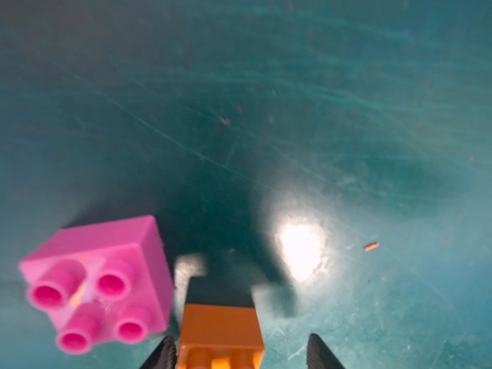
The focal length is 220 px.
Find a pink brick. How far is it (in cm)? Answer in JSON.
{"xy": [97, 274], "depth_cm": 6.0}
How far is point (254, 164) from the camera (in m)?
0.072
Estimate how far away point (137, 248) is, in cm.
6.2
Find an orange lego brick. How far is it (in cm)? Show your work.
Position in the image: (222, 347)
Edge pixels: (179, 348), (263, 354)
Apparent span = √((263 - 179)² + (354 - 348)²) = 84 px
Physical span ≈ 3.0 cm
Distance = focal length × physical span / apparent span = 220 × 3.0 / 84 = 7.9 cm
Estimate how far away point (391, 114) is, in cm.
7.0
